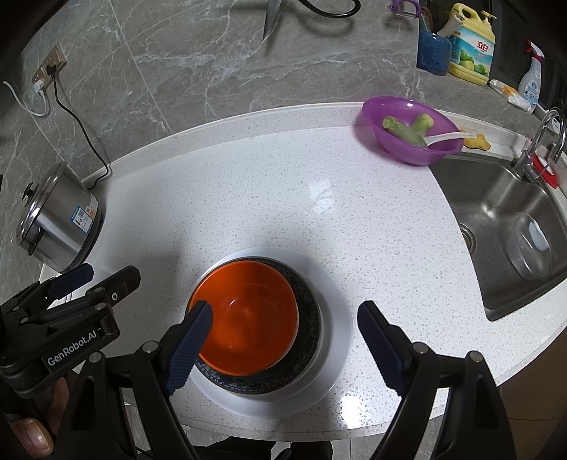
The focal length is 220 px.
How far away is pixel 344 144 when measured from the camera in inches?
14.79

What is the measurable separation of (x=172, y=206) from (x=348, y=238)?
1.033 ft

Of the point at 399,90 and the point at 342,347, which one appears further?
the point at 399,90

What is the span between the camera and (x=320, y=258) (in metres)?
0.267

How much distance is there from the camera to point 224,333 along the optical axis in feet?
0.614

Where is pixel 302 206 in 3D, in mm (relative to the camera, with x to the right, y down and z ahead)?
(34, -57, 313)

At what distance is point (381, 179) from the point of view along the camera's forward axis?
1.038 ft

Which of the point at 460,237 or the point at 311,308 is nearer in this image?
the point at 311,308

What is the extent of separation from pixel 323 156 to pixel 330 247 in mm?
188

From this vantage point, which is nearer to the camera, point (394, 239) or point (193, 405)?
point (193, 405)

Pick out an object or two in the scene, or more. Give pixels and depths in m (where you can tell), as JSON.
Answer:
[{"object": "dark blue-patterned bowl", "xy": [308, 318], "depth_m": 0.179}, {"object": "sink", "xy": [507, 219]}, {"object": "orange bowl", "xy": [247, 318], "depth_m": 0.193}, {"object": "purple bowl", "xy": [403, 150], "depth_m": 0.282}, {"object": "white plate", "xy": [336, 318], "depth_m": 0.209}]

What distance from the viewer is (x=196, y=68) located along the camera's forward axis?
303mm

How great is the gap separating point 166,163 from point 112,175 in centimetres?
22.5

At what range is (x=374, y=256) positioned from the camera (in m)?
0.255

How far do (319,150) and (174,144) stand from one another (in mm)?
341

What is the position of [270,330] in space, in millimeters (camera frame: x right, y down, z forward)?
(-8, 76, 180)

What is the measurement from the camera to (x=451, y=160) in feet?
1.179

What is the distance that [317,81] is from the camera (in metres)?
0.331
